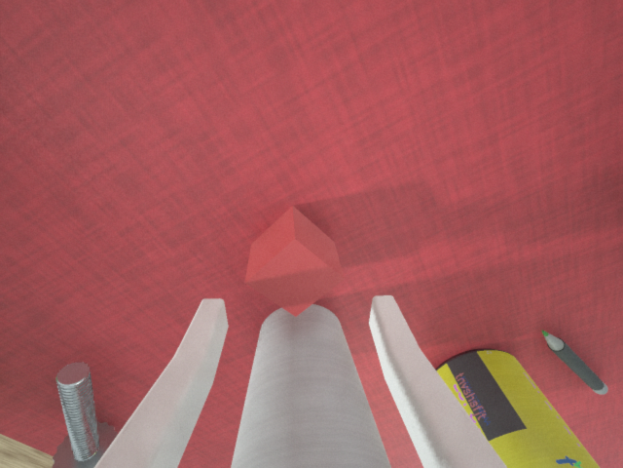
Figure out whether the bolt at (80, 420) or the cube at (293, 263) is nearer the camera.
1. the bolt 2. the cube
2.

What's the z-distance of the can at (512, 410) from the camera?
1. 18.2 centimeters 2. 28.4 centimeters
1.

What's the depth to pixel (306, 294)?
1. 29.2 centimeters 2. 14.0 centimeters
2.

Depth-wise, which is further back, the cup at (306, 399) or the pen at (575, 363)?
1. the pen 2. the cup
1.

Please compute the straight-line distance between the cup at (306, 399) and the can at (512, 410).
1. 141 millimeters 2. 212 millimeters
1.

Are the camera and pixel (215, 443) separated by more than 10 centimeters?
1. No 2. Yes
2.

